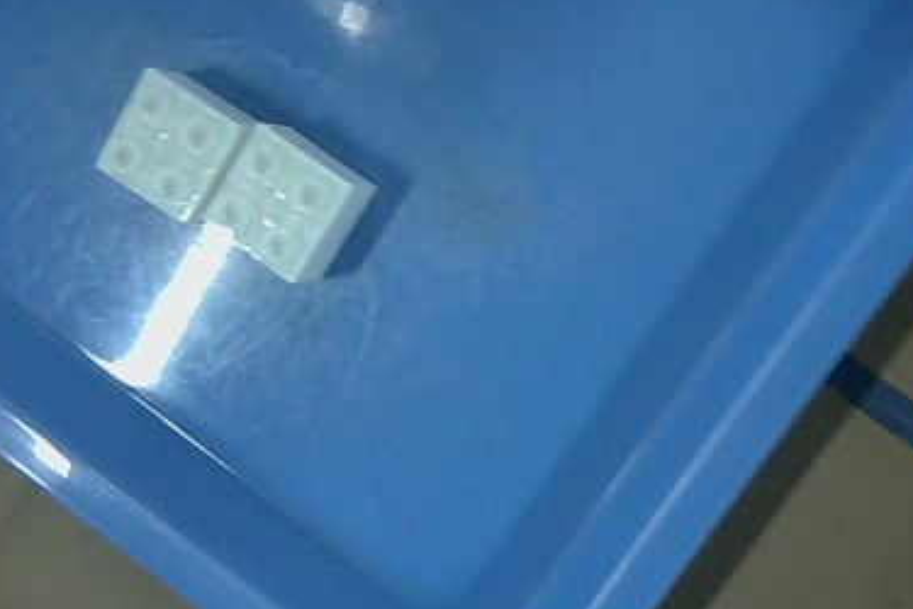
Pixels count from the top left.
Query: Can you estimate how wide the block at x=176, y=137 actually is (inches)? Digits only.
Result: 1.3
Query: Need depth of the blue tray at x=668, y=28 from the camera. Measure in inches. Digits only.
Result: 11.8
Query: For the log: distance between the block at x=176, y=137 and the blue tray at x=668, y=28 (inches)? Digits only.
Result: 5.4
